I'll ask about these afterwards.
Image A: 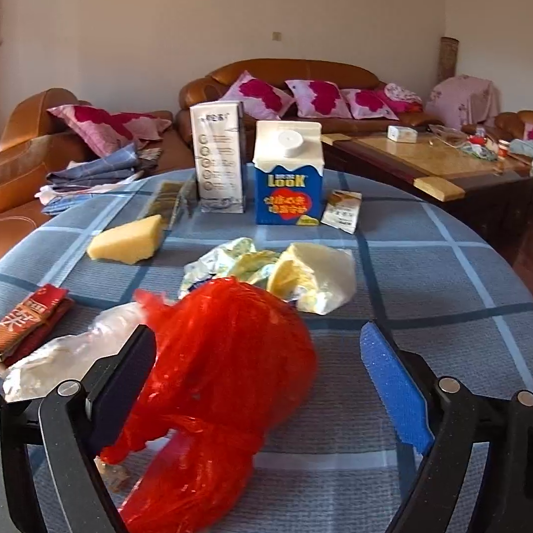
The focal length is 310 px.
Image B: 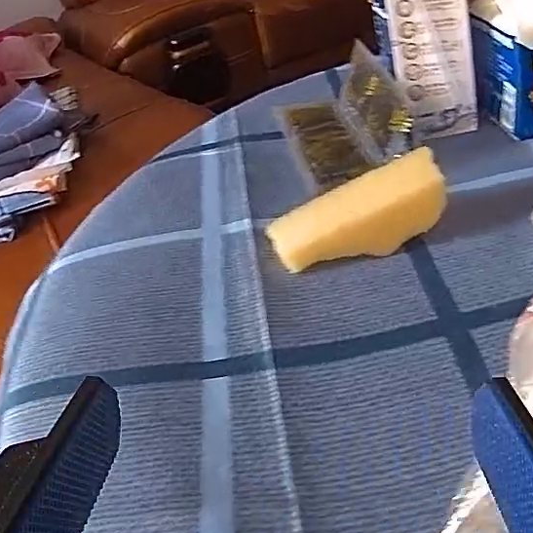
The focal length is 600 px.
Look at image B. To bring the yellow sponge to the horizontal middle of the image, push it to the left.
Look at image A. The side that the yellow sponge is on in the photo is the left.
